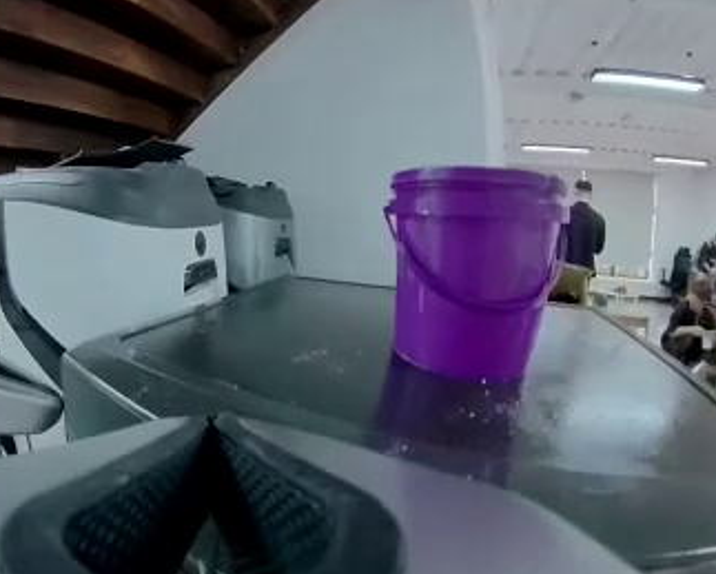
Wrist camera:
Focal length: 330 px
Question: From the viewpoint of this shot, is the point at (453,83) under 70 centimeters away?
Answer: no

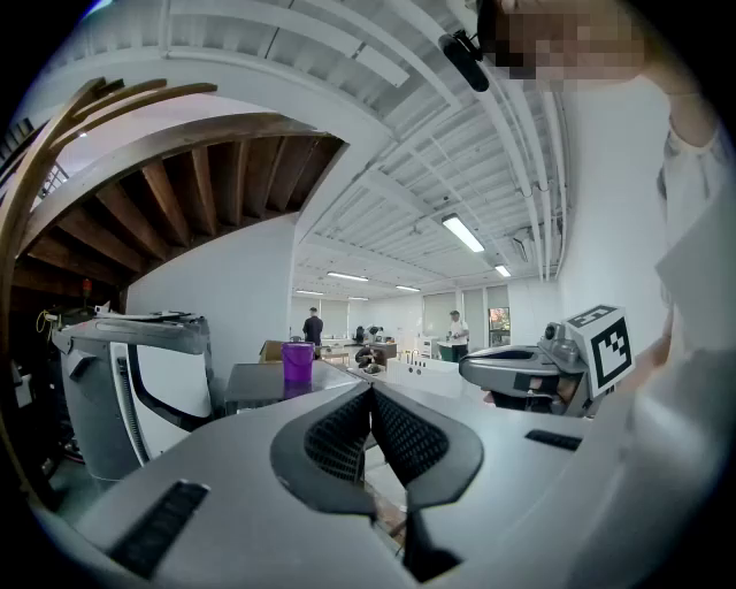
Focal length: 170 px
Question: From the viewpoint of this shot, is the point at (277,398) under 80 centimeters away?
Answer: yes

